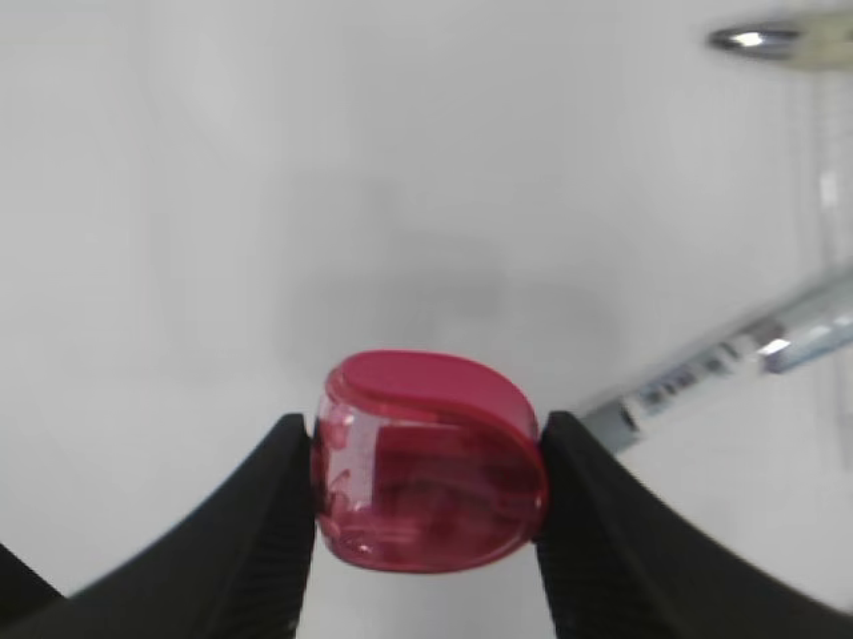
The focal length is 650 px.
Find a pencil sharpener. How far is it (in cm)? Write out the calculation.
Position in the image: (429, 462)
Edges: (429, 353), (429, 573)
Size in pixels = 573 - 353 = 220 px
Physical size ≈ 3.9 cm
Depth = focal length × physical size / size in pixels = 650 × 3.9 / 220 = 11.5 cm
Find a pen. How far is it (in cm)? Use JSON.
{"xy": [727, 357], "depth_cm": 16.6}
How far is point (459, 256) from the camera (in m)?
0.17
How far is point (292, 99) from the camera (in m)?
0.16
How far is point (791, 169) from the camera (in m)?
0.16
